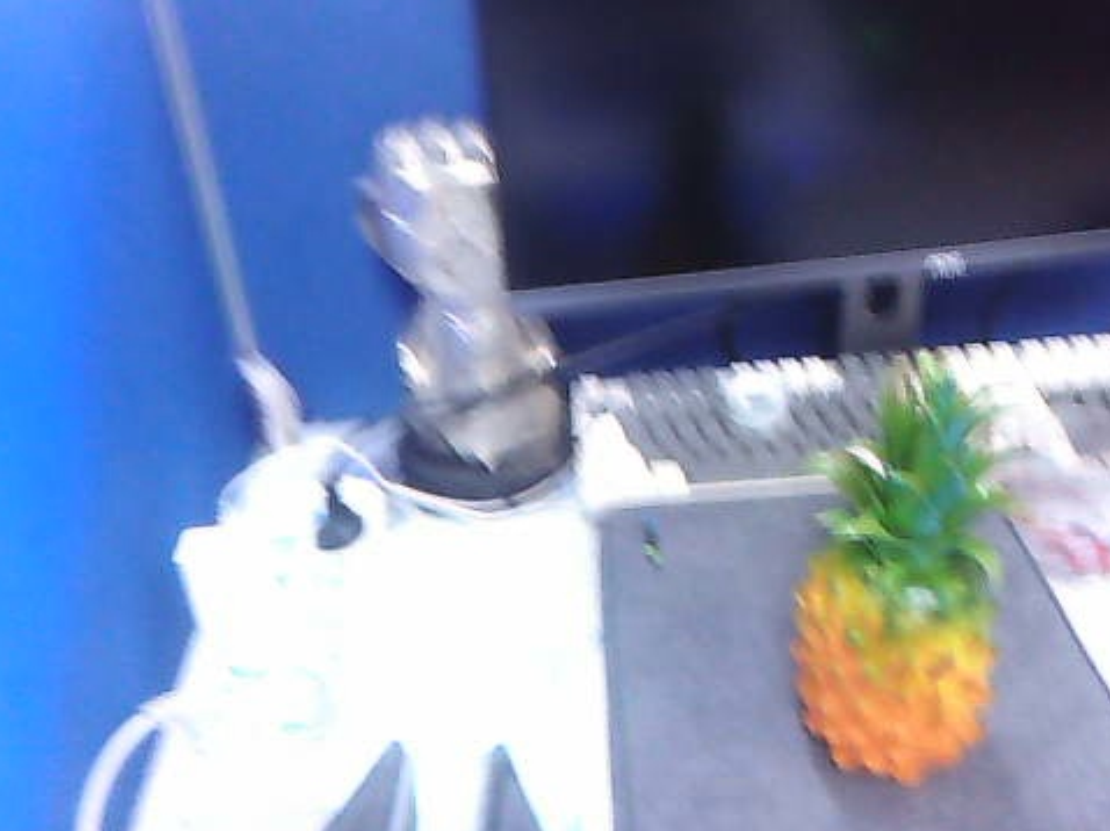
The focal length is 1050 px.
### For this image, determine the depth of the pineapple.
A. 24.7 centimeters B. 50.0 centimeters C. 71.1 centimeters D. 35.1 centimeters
B

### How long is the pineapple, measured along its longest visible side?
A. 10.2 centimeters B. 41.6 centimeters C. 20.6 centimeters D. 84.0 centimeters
C

